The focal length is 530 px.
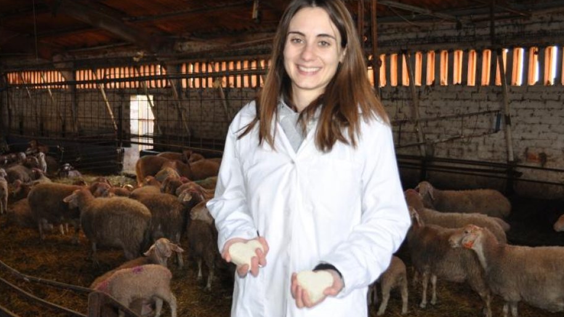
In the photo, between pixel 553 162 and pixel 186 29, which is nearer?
pixel 553 162

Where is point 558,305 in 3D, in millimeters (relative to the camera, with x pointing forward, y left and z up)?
(4868, -2550, -1356)

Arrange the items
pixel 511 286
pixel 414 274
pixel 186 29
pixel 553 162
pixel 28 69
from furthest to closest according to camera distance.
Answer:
pixel 186 29
pixel 28 69
pixel 553 162
pixel 414 274
pixel 511 286

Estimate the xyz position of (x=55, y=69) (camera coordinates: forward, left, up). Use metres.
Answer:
(13.24, 5.56, 2.18)

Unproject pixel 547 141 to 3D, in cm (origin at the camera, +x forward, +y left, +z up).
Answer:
(976, -486, 30)

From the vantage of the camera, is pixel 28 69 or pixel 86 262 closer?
pixel 86 262

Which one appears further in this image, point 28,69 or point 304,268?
point 28,69

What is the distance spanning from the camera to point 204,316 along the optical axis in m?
5.36

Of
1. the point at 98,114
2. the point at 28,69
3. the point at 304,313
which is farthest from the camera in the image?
the point at 98,114

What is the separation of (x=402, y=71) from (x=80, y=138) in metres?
8.10

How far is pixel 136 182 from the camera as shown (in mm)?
12455

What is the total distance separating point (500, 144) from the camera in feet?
34.1

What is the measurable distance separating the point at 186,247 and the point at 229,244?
20.5 feet

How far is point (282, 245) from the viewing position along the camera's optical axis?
1844 mm

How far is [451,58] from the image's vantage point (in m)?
11.1

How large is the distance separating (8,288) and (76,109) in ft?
36.0

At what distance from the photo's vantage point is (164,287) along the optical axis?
16.8 ft

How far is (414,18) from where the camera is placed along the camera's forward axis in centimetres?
1131

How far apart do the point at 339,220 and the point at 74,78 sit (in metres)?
20.9

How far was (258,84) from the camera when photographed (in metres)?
14.1

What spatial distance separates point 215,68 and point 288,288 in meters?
15.2

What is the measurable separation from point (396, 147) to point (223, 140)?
6.67 metres

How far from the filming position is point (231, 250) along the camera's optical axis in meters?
1.77
